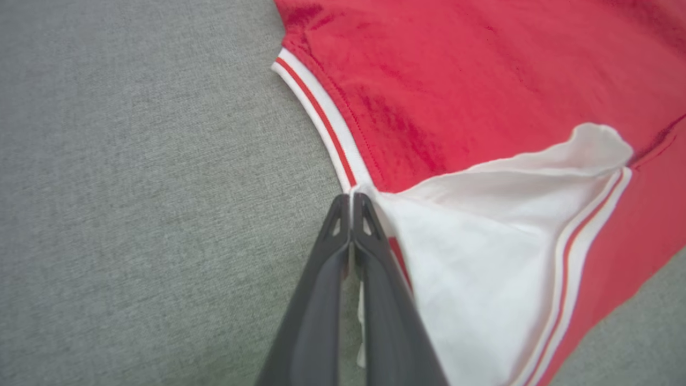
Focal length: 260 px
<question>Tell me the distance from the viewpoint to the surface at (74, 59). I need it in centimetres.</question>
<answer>roughly 14.9 cm</answer>
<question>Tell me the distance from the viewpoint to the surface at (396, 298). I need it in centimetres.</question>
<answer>roughly 6.3 cm</answer>
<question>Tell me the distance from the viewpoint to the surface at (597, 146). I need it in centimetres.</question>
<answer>roughly 14.7 cm</answer>
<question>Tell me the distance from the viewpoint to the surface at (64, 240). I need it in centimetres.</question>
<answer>roughly 11.4 cm</answer>
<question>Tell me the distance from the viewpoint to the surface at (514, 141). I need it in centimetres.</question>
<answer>roughly 14.8 cm</answer>
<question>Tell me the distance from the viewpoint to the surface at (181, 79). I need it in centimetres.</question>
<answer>roughly 14.8 cm</answer>
